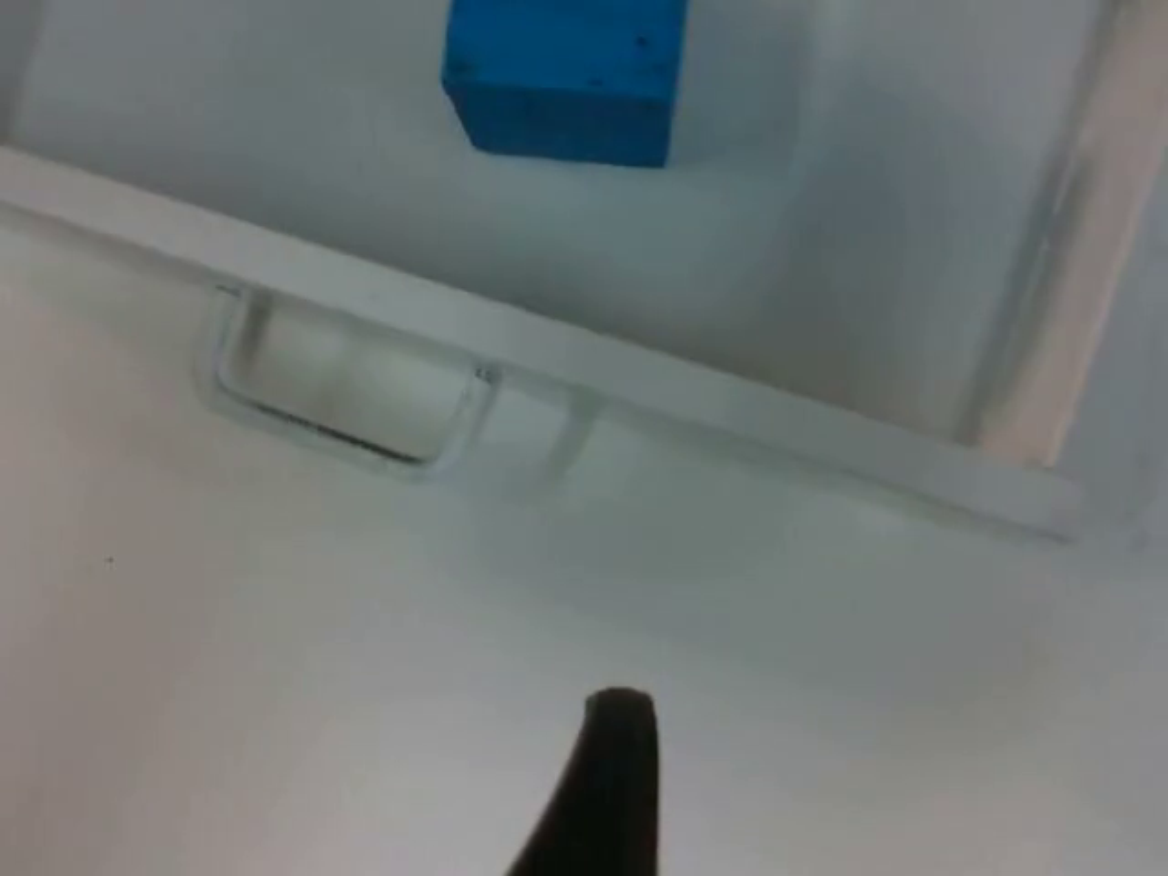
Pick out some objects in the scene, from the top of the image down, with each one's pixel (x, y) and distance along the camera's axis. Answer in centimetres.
- blue block: [588, 81]; 25.1 cm
- white drawer: [887, 243]; 30.0 cm

